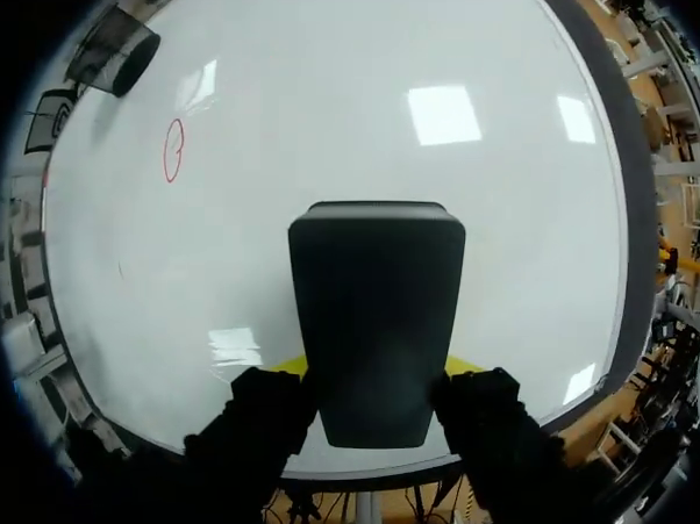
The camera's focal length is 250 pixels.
In this picture, how far from the camera is pixel (456, 102)? Report lengths in inches. Reply in plain English.
Answer:
Pixel (456, 102) sits about 4.3 inches away.
Is pixel (319, 167) out past 2 inches from the camera? Answer yes or no.
Answer:
Yes
Farther one, pixel (508, 322) or pixel (373, 64)? Reply in plain English.
Answer:
Pixel (508, 322) lies farther out.
In this picture, how far from the camera is pixel (484, 181)? Report lengths in inches. Reply in plain English.
Answer:
I'd estimate 4.6 inches.
Let me know the depth of pixel (209, 156). Report lengths in inches. Reply in plain English.
Answer:
5.0 inches from the camera.
